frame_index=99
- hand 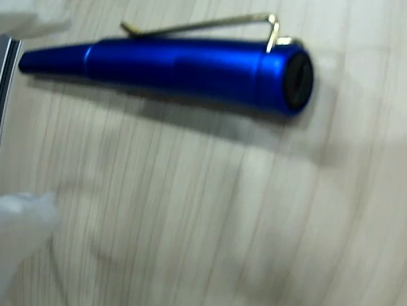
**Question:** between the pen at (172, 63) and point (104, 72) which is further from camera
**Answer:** Point (104, 72) is more distant.

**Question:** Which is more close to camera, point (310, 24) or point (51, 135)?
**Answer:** Point (310, 24) is closest.

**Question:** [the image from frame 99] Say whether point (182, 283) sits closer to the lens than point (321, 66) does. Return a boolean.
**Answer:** false

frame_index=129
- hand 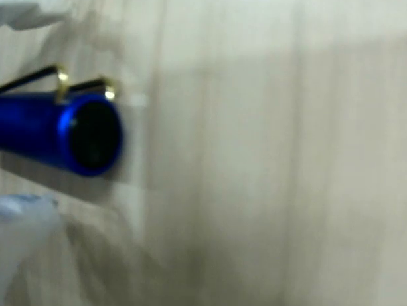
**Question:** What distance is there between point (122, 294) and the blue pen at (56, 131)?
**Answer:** Approximately 0.033 meters.

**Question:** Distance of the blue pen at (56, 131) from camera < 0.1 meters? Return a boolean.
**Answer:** true

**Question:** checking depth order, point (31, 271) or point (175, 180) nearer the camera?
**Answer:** Pretty sure it's point (175, 180).

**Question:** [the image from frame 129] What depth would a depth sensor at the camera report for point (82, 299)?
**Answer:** It's roughly 0.077 meters from the lens.

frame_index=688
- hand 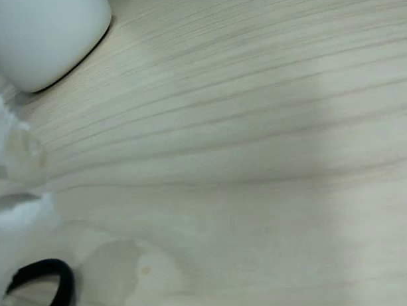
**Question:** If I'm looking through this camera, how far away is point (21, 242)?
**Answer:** 0.116 meters, roughly.

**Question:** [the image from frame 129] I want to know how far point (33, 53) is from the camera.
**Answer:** It's roughly 0.087 meters from the lens.

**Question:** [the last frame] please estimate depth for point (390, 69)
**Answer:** I'd estimate 0.083 meters.

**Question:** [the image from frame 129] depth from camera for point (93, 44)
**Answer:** Point (93, 44) sits about 0.072 meters away.

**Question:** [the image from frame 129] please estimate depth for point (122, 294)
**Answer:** Roughly 0.069 meters.

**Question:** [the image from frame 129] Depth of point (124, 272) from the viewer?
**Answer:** Looks like 0.068 meters.

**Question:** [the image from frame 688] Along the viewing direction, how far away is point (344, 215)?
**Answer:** Approximately 0.067 meters.

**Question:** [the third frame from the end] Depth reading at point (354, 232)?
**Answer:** 0.068 meters from the camera.

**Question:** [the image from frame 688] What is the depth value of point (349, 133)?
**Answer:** Depth: 0.078 meters.

